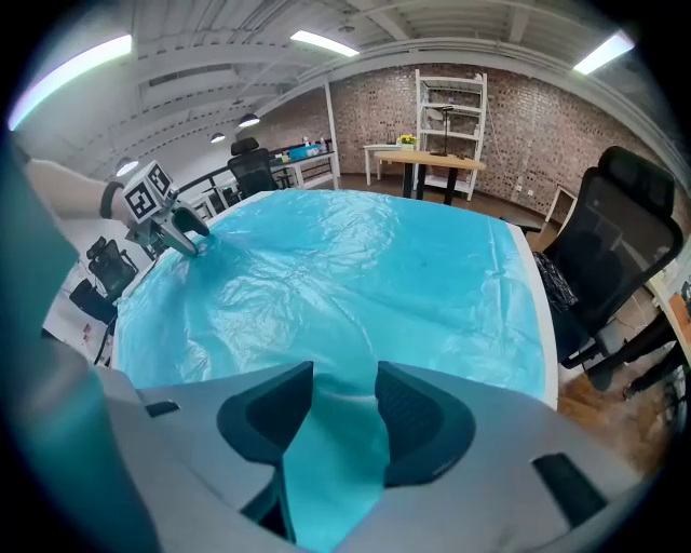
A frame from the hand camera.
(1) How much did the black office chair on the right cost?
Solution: Can't tell from the photo.
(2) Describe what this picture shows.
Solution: A fisheye view over a table covered in shiny blue plastic, with a hand-held gripper at the left and an office with chairs, desks, a white shelf and a brick wall behind.
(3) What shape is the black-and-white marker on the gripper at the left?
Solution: Roughly square.
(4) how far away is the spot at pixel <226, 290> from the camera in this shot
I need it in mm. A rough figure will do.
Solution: About 178 millimeters.
